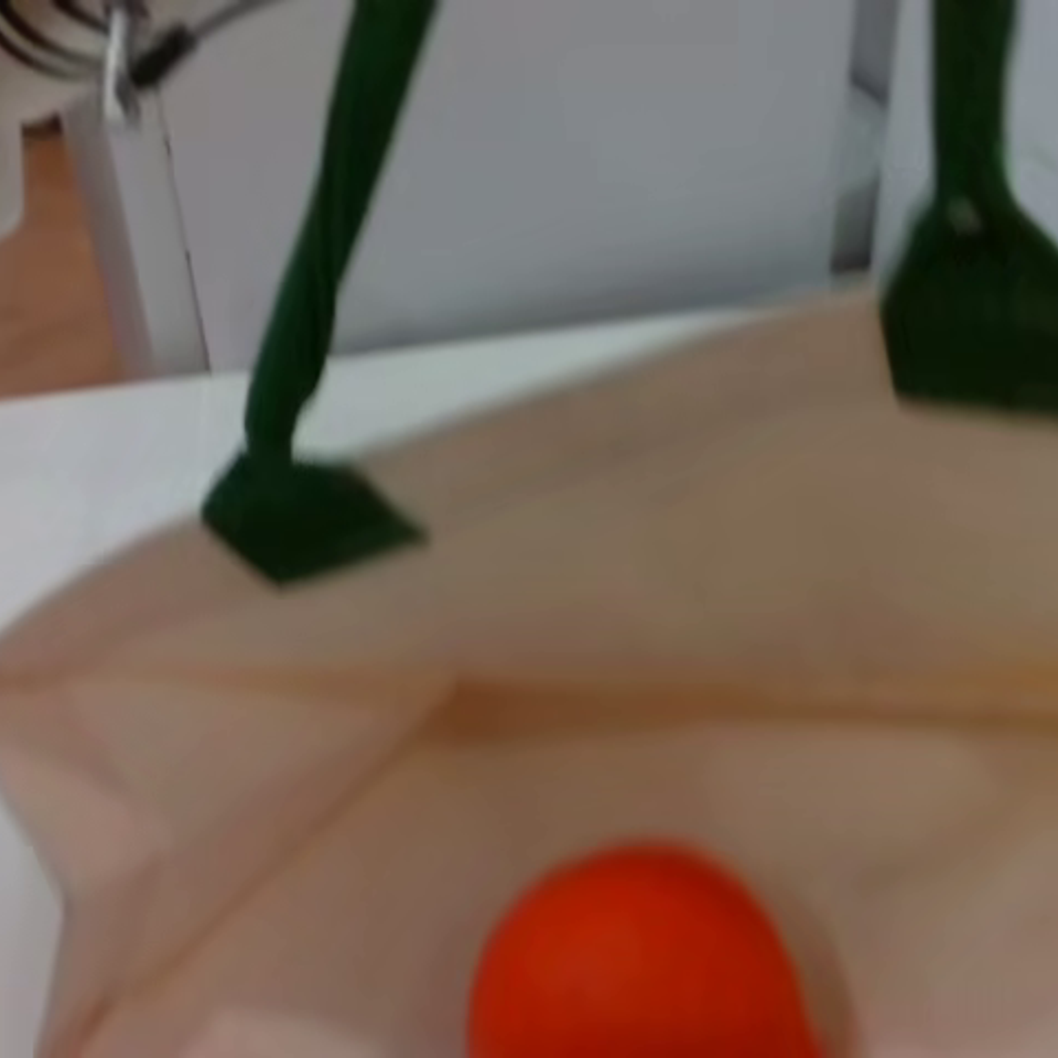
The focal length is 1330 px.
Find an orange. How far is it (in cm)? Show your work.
Position in the image: (638, 964)
Edges: (483, 951), (787, 951)
Apparent span = 787 - 483 = 304 px
True span ~ 7.7 cm
Distance = focal length * true span / apparent span = 1330 * 7.7 / 304 = 33.7 cm
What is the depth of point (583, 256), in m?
0.787
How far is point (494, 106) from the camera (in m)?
0.728
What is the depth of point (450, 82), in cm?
71.6
